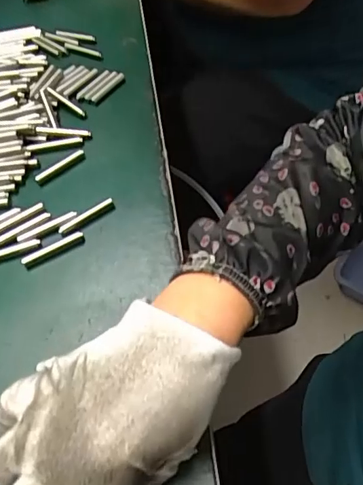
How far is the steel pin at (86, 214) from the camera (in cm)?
38.0
